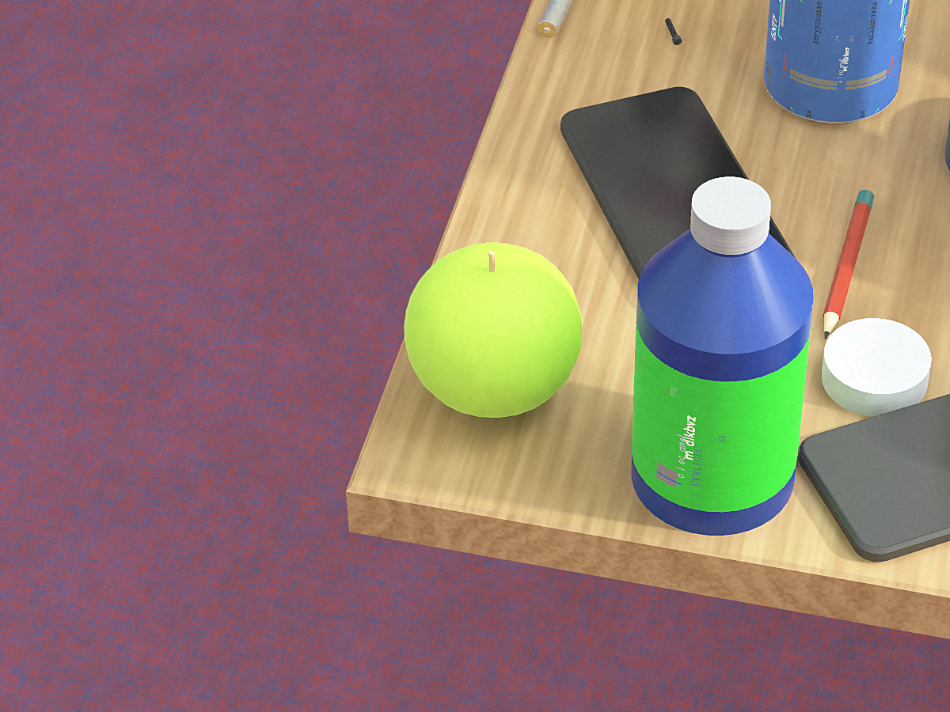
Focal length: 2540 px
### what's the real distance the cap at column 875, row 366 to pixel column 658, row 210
Somewhere around 14 centimetres.

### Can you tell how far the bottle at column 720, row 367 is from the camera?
It's 98 centimetres away.

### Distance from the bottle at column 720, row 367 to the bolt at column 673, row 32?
~34 centimetres

